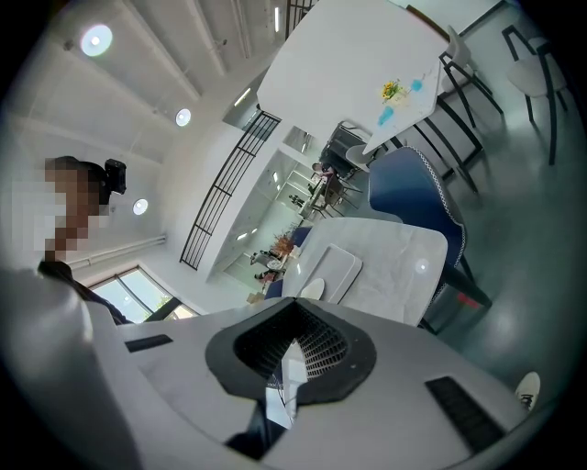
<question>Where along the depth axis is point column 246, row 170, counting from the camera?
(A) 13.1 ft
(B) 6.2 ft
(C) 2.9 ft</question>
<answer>(A)</answer>
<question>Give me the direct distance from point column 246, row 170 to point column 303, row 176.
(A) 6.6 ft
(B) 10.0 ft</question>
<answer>(B)</answer>
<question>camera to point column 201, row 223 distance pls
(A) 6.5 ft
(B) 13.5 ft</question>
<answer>(B)</answer>
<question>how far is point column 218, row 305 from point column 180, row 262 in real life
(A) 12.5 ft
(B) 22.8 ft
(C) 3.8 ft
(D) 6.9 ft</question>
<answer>(D)</answer>
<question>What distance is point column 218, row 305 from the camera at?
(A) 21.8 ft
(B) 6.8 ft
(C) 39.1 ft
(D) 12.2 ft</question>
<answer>(D)</answer>
